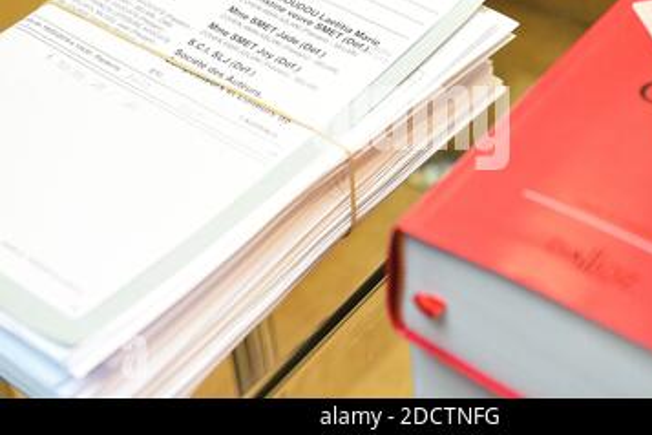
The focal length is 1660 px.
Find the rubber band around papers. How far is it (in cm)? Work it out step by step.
Position in the image: (229, 88)
Edges: (50, 0), (353, 172)
Size in the image = sqrt((353 - 50)**2 + (172 - 0)**2) = 348 px
True size ~ 20.5 cm
Distance = focal length * true size / size in the image = 1660 * 20.5 / 348 = 97.8 cm
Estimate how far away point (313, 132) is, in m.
0.978
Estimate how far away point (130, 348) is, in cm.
89.7
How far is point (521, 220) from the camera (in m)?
0.859
